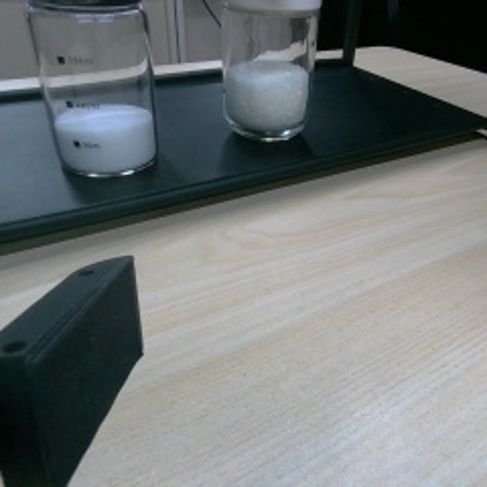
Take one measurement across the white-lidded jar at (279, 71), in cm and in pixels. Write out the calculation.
Physical span ≈ 5.7 cm
Edges: (224, 71), (313, 71)
Span in pixels = 313 - 224 = 89 px
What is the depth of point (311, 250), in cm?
21.7
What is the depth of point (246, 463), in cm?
12.8
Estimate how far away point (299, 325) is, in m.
0.175
